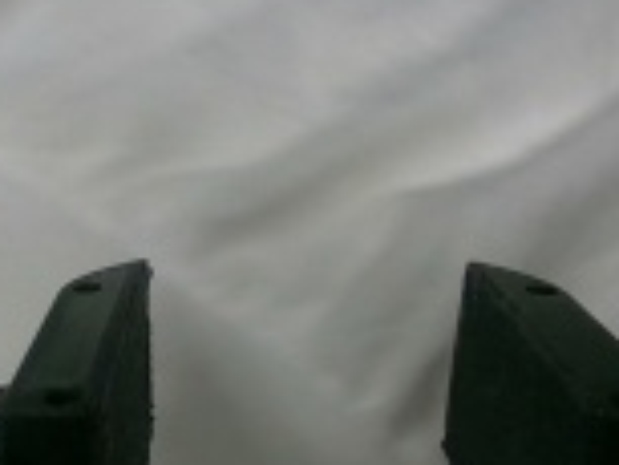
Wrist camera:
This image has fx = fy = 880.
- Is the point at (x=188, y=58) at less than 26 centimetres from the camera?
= yes
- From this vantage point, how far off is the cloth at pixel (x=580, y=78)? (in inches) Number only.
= 8.0
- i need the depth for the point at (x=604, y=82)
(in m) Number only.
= 0.204
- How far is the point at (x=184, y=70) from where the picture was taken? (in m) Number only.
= 0.198
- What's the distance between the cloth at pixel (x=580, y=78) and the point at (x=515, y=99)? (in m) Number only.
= 0.016
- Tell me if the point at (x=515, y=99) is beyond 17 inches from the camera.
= no
